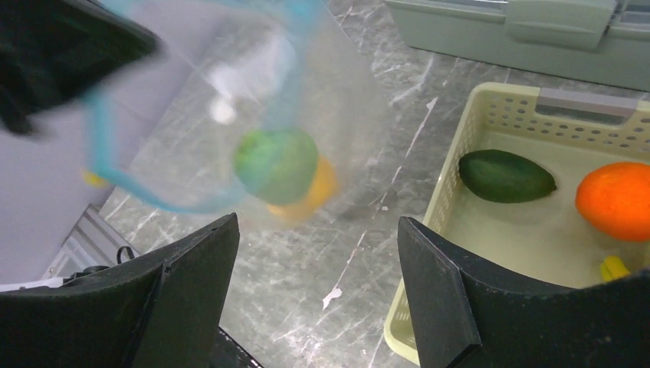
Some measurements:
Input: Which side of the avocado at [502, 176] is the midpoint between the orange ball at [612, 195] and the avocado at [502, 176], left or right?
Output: right
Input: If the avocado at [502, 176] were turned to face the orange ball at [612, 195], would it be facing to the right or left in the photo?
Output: right
